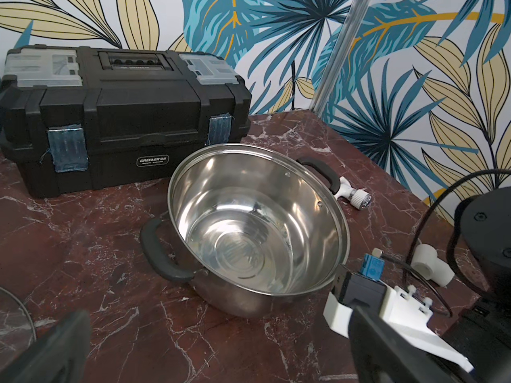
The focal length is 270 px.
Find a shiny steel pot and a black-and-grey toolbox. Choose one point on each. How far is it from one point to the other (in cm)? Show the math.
Shiny steel pot: pixel (257, 219), depth ≈ 50.8 cm
Black-and-grey toolbox: pixel (104, 115), depth ≈ 41.0 cm
Offset across the image ≈ 29.7 cm
Depth offset = 50.8 − 41.0 = 9.8 cm
Total distance = √(offset across the image² + depth offset²) = √(29.7² + 9.8²) = 31.3 cm
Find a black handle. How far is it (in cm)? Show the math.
Pixel: (163, 266)
Opposite edges: (145, 223), (179, 282)
Apparent span = √((179 − 145)² + (282 − 223)²) = 68 px
Actual span ≈ 7.4 cm
Depth = focal length × actual span ÷ apparent span = 270 × 7.4 ÷ 68 = 29.4 cm
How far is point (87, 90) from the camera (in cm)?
39.9
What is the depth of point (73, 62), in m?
0.451
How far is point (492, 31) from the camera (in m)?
0.568
